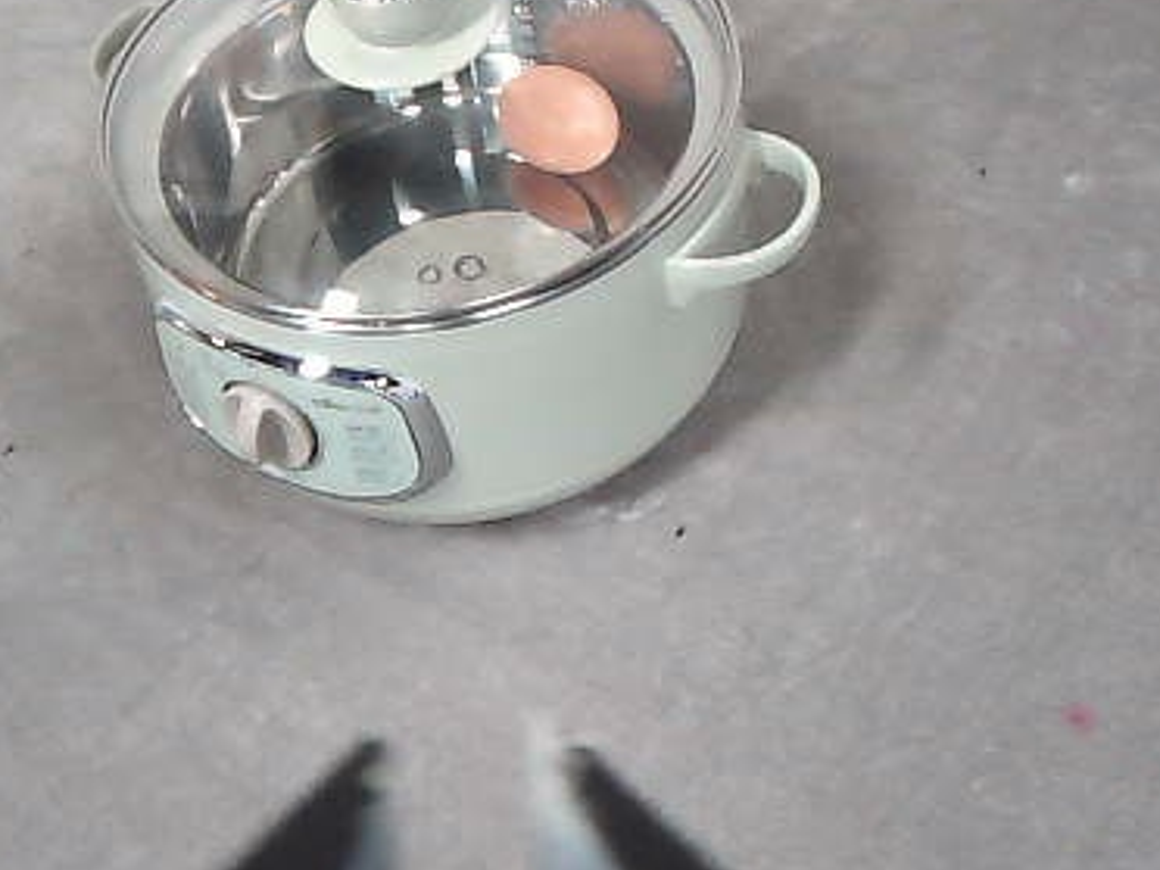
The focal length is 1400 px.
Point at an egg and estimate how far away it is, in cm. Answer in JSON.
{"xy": [562, 120], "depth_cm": 59.3}
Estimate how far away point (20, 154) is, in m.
0.728
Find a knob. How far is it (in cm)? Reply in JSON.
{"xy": [269, 431], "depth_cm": 50.8}
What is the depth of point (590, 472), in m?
0.531
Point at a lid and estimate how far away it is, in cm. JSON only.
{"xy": [410, 48], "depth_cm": 49.2}
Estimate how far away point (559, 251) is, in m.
0.628
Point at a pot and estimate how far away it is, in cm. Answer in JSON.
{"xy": [431, 157], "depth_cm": 62.9}
